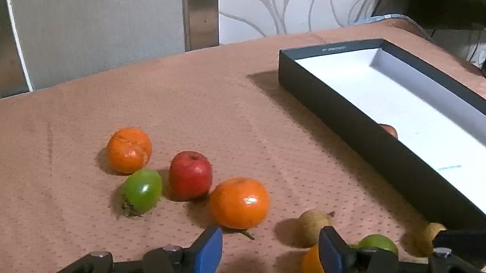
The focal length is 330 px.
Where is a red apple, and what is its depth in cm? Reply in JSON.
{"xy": [190, 175], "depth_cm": 22.6}
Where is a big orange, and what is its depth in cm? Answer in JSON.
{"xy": [239, 202], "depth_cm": 20.4}
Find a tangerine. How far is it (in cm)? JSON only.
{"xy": [129, 151], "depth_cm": 24.4}
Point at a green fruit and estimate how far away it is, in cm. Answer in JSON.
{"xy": [142, 190], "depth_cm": 21.6}
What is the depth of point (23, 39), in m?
0.374
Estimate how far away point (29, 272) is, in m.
0.173
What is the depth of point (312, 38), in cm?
52.9
